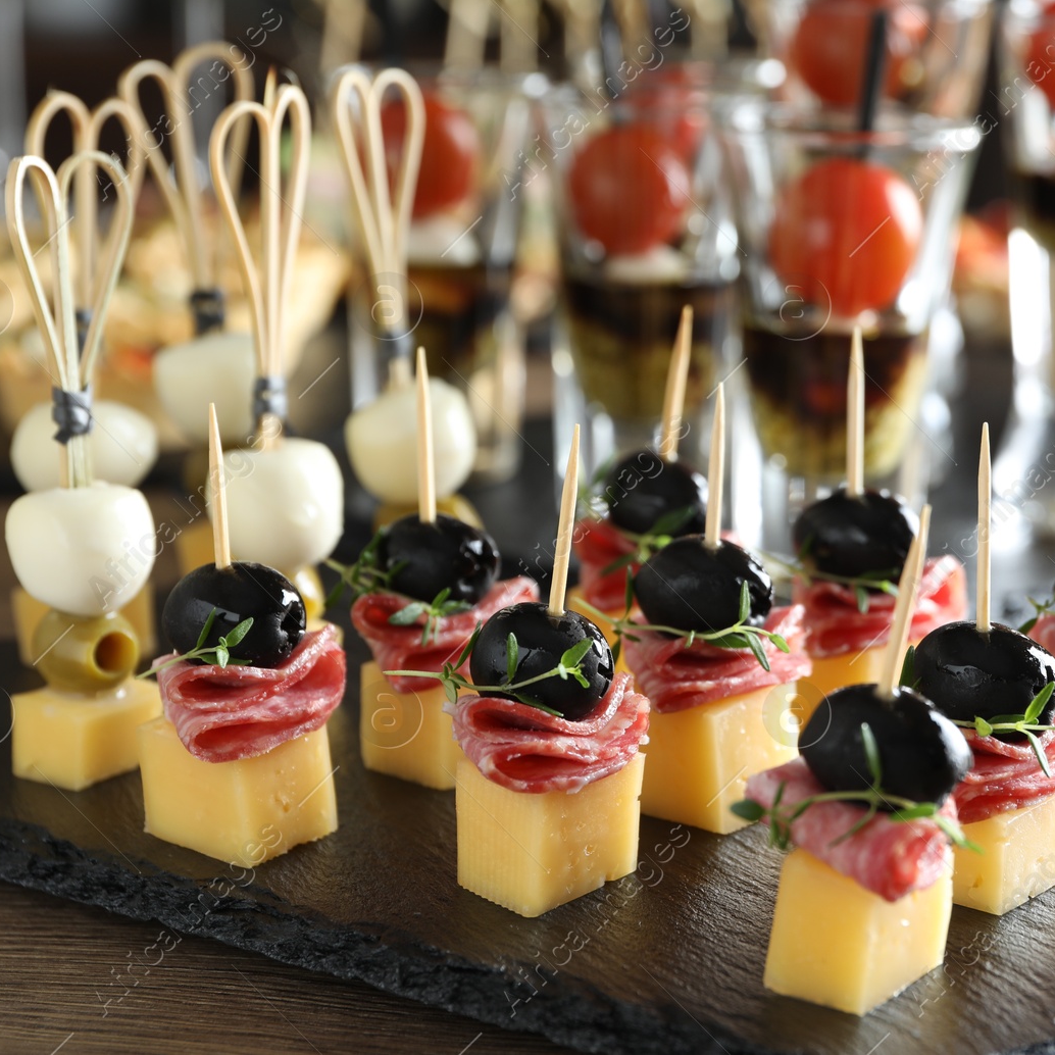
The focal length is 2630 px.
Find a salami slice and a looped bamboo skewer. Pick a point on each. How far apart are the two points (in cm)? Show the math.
Salami slice: at (861, 847), depth ~ 34.2 cm
Looped bamboo skewer: at (273, 231), depth ~ 42.2 cm
Difference in the image plane ~ 12.4 cm
Depth difference = 42.2 - 34.2 = 8.0 cm
Total distance = sqrt(difference in the image plane**2 + depth difference**2) = sqrt(12.4**2 + 8.0**2) = 14.8 cm
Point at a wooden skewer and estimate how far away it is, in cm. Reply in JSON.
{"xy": [984, 532], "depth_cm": 36.3}
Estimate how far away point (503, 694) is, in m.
0.37
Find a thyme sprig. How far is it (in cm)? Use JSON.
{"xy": [867, 798], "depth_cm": 34.1}
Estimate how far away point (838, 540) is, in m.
0.41
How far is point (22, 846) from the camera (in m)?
0.39
